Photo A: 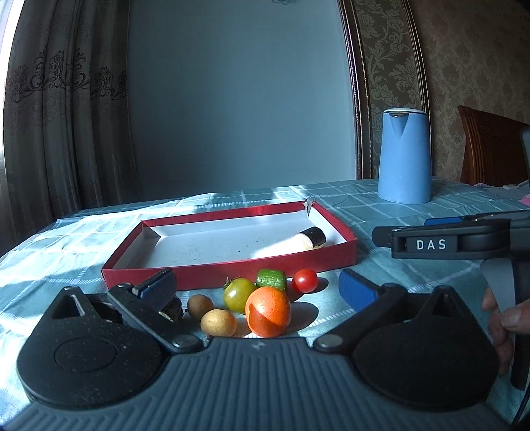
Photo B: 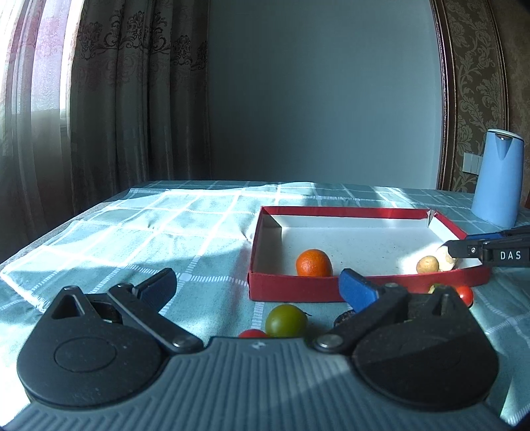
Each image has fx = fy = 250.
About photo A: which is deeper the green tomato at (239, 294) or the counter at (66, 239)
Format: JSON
{"estimate": "counter"}
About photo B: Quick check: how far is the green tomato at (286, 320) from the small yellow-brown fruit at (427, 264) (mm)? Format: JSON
{"estimate_mm": 191}
